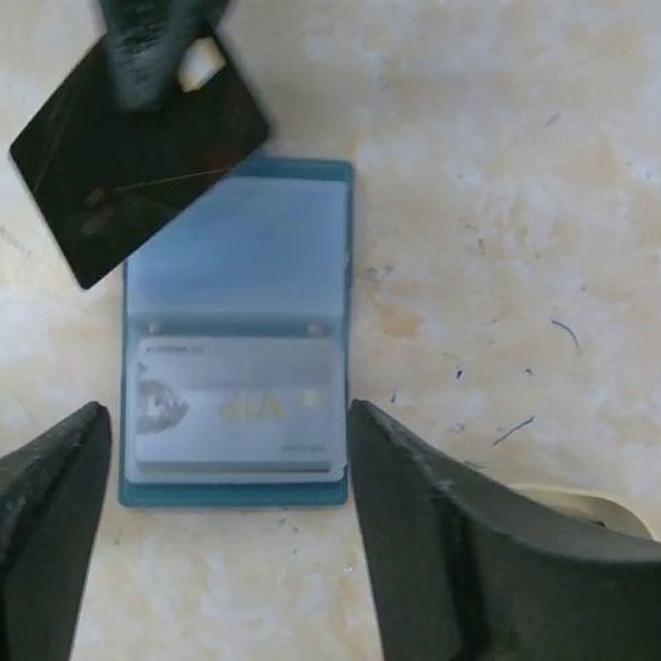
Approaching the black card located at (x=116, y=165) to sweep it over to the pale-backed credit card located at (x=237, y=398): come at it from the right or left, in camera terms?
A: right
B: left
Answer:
B
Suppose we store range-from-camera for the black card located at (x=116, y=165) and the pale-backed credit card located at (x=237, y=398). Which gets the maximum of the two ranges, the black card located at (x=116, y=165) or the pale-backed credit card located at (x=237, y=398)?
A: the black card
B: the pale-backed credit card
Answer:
B
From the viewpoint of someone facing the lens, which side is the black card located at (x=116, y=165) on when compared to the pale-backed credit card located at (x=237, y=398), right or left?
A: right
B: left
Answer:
A
